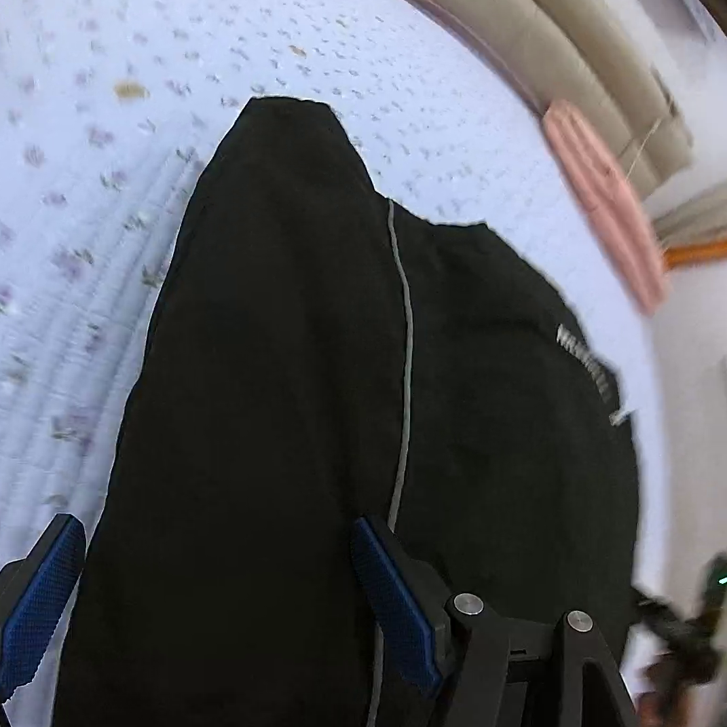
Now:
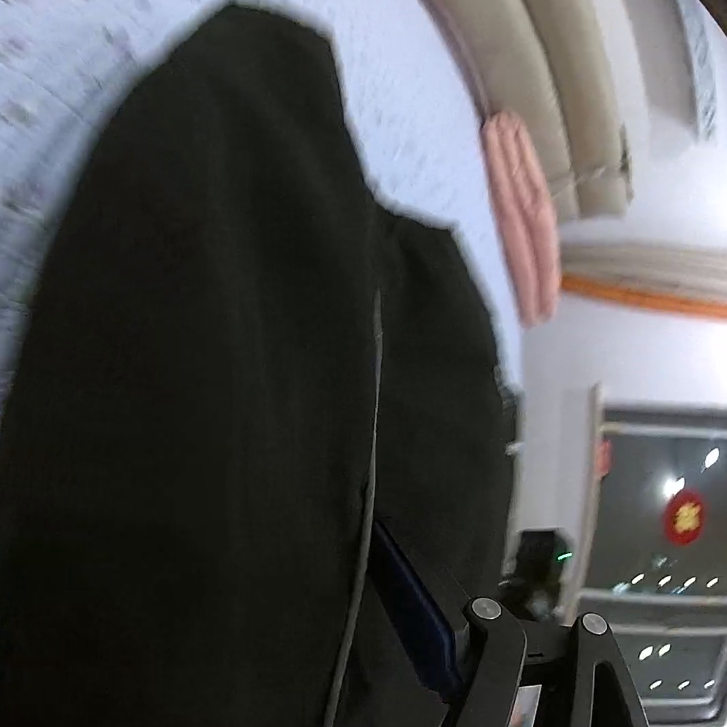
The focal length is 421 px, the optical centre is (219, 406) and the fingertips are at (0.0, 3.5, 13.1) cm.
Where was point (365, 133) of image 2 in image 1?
[416, 169]
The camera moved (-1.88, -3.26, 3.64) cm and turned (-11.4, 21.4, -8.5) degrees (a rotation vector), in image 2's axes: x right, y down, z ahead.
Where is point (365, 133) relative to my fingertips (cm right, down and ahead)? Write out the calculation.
Same point in image 1: (416, 169)
Lens distortion: too large to triangulate
Depth ≈ 23.4 cm
Right of the camera ≈ 10.1 cm
Down from the camera ≈ -19.0 cm
Offset = (right, down, depth) - fingertips = (10.1, -19.0, 23.4) - (0.0, 3.5, 13.1) = (10.1, -22.5, 10.3) cm
If I closed now, would that point be between the fingertips? no
